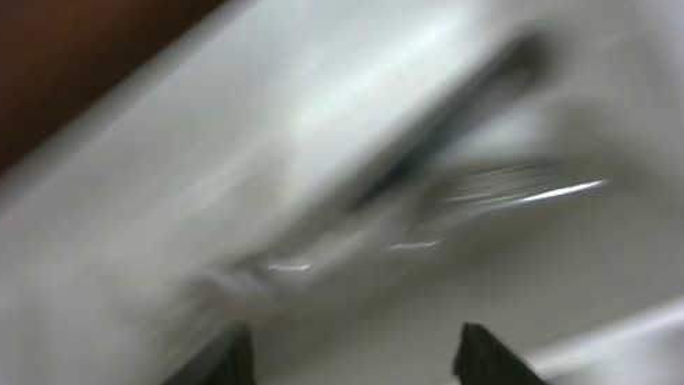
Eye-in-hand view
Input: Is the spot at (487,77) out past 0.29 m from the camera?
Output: No.
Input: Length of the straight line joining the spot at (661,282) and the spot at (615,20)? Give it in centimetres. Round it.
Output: It's about 8 cm.
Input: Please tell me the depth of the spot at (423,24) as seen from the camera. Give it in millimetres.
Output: I'd estimate 140 mm.
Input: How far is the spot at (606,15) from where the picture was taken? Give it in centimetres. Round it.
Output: Around 13 cm.
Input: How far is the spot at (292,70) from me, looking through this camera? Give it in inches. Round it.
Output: I'd estimate 6 in.
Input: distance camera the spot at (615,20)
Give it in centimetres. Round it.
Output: Somewhere near 13 cm.
